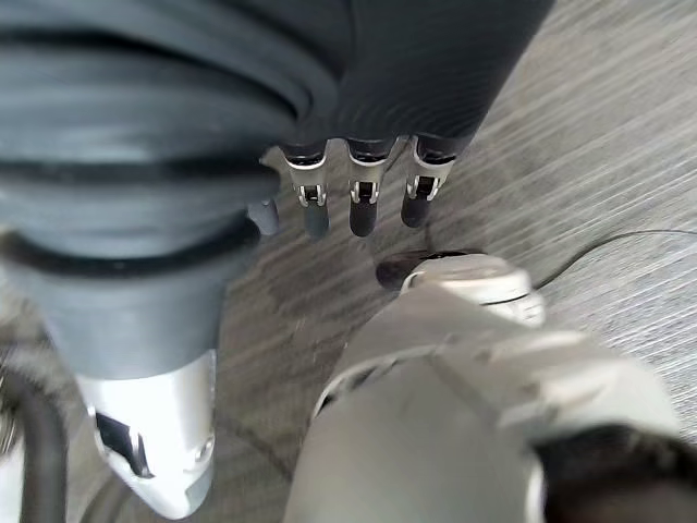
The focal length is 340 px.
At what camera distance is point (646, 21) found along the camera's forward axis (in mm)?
525

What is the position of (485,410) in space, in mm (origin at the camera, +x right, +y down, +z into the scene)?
(45, 39, 102)

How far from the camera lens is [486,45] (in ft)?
0.221

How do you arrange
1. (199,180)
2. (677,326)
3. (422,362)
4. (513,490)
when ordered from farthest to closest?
(677,326), (422,362), (513,490), (199,180)

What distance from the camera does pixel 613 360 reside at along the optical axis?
11.8 cm

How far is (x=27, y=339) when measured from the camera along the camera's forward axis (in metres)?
0.831

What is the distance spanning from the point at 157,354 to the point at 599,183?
693 millimetres

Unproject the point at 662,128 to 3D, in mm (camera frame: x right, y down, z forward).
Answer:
(515, -235, 525)

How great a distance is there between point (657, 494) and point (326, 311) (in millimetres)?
588

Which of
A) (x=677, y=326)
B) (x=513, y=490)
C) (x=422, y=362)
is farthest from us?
(x=677, y=326)

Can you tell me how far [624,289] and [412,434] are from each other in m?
0.624

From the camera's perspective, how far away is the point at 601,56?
0.543m

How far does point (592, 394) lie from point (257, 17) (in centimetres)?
12.2

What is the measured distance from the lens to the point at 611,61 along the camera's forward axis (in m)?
0.539

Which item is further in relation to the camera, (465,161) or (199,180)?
(465,161)

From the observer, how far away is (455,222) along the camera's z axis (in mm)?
602

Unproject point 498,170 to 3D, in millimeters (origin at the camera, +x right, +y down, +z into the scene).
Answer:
(284, -185, 585)

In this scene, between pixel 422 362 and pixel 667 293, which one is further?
pixel 667 293

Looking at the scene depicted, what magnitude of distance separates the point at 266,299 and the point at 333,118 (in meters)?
0.635

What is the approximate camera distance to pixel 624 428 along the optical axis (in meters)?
0.089

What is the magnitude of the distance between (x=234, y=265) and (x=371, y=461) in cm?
7.8

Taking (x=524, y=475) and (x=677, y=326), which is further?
(x=677, y=326)

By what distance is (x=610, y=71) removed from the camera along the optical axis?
54.0cm
